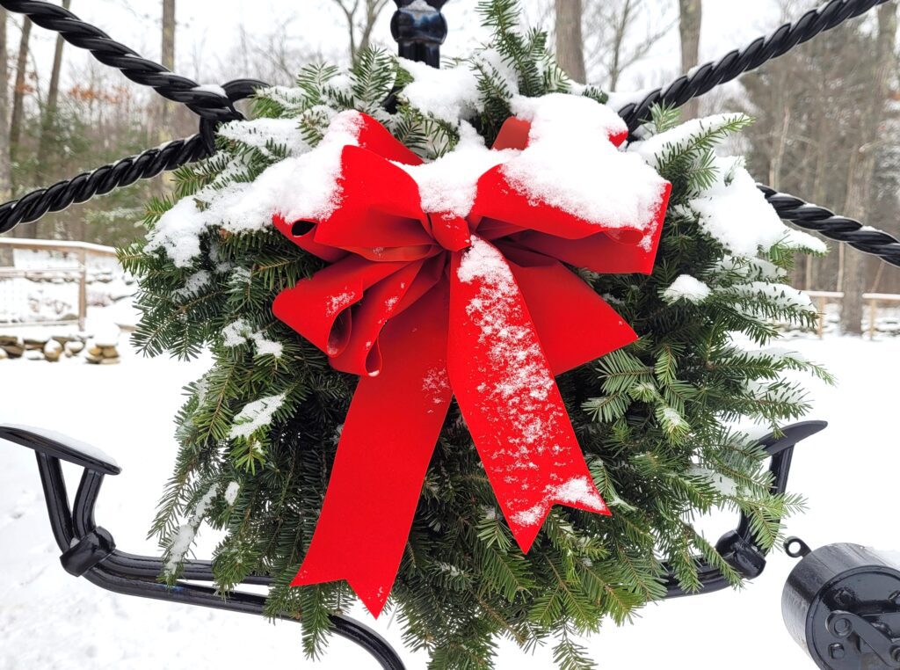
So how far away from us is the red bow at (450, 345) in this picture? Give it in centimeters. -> 56.2 cm
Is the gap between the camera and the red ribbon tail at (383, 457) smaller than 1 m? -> yes
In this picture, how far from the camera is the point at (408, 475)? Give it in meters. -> 0.575 m
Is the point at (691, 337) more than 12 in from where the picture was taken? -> yes
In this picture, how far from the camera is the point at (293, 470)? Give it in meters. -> 0.629 m
